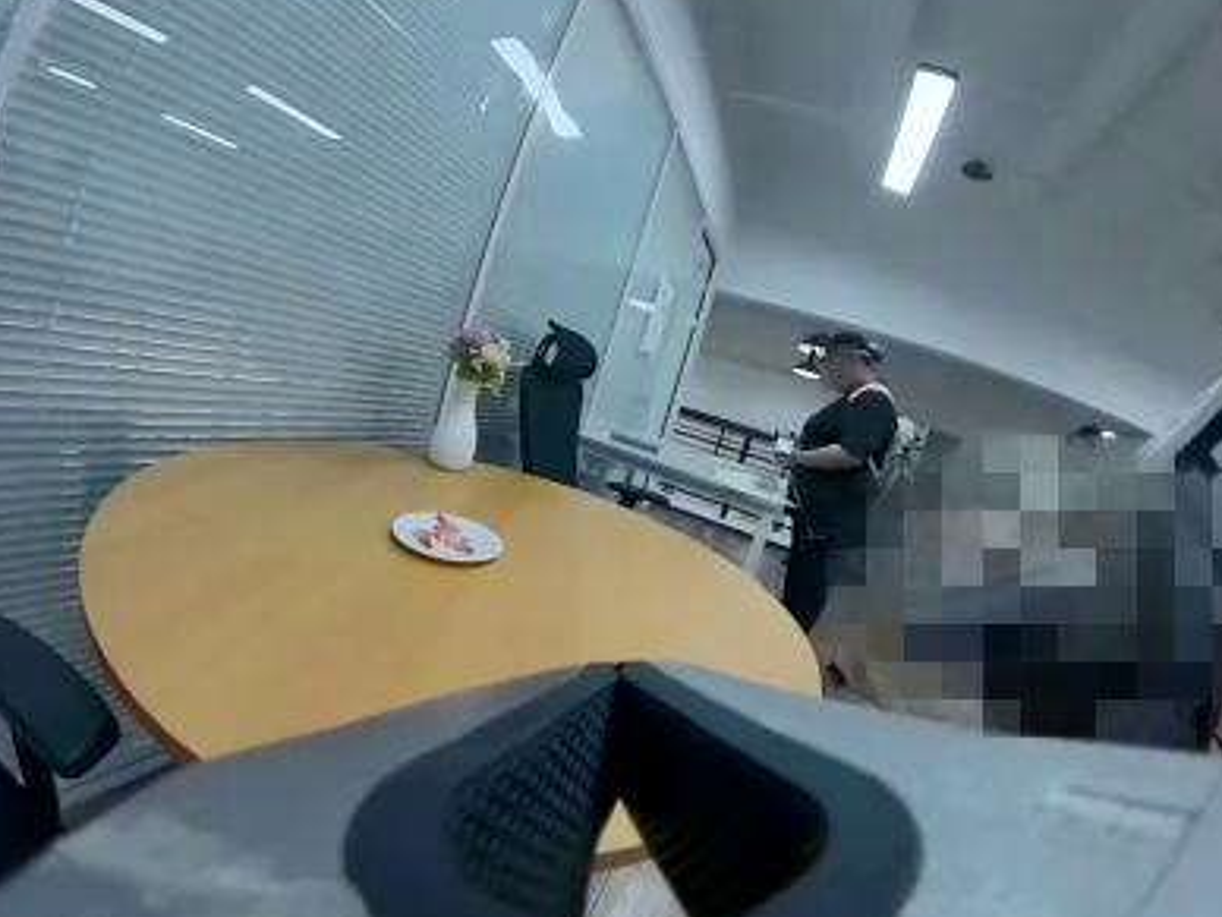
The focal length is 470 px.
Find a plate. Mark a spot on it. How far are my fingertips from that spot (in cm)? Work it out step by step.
Where the fingertips would meet: at (630, 635), depth ~ 11.0 cm
Plate: at (407, 537), depth ~ 57.0 cm
Forward = object depth - fingertip depth = 57.0 - 11.0 = 46.0 cm
Right of the fingertips ~ -24.8 cm
Down from the fingertips ~ 9.9 cm
Distance = sqrt(forward**2 + right**2 + down**2) = sqrt(46.0**2 + (-24.8)**2 + 9.9**2) = 53.2 cm
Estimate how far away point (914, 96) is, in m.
1.857
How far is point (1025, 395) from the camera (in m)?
3.286
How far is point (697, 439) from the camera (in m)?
4.106
